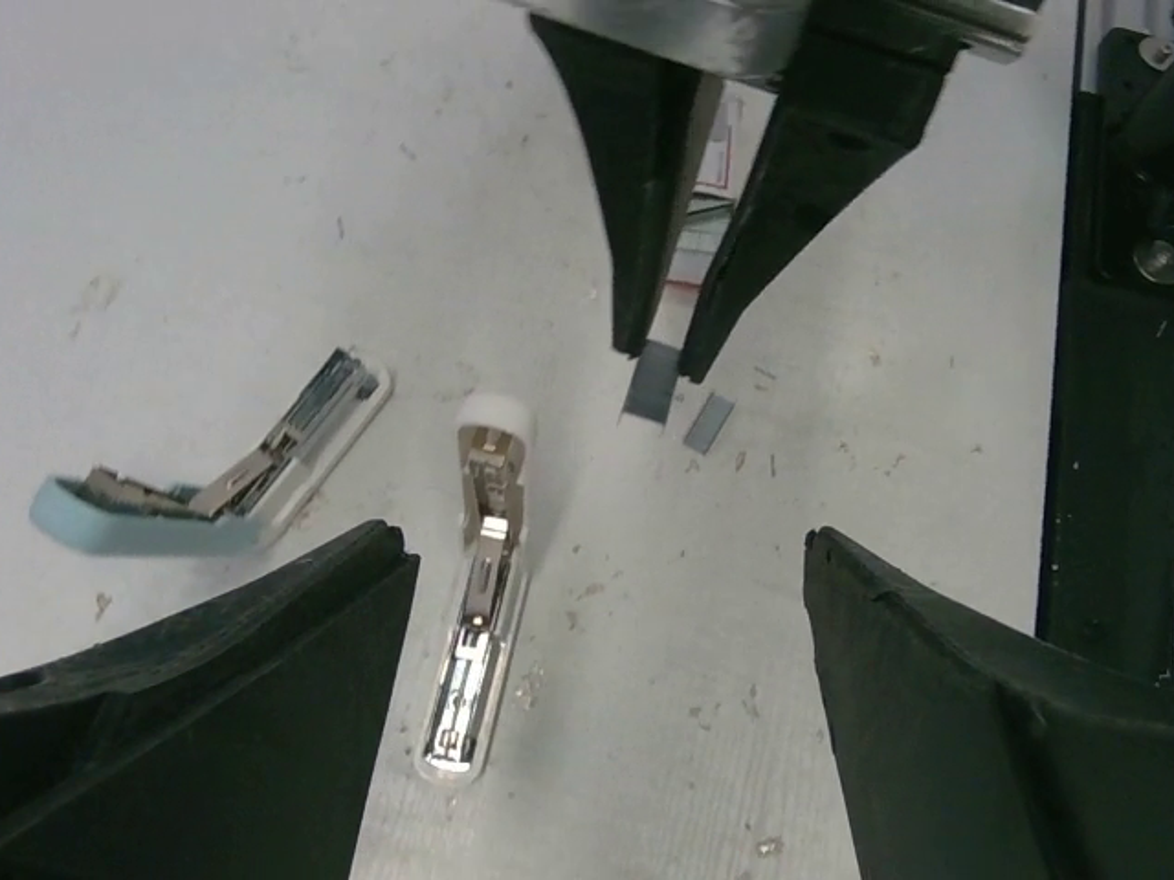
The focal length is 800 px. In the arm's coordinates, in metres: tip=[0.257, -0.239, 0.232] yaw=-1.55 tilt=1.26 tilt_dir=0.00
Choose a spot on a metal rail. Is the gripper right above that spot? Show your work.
Metal rail: at (479, 605)
Spot straight below the gripper: (577, 667)
Offset right in the image ~ -0.044 m
Offset up in the image ~ 0.023 m
Image right, in the arm's axes = (cos(yaw), sin(yaw)) = (cos(-1.55), sin(-1.55)) = (0.021, -1.000)
Image up, in the arm's axes = (-sin(yaw), cos(yaw)) = (1.000, 0.021)
Move = offset right * image right + offset up * image up = -0.044 * (0.021, -1.000) + 0.023 * (1.000, 0.021) = (0.022, 0.044) m
New position = tip + move = (0.257, -0.239) + (0.022, 0.044) = (0.279, -0.195) m
Length of the move = sqrt(0.022**2 + 0.044**2) = 0.049 m
Lined up (within 0.02 m)? 0.049 >= 0.02, so no
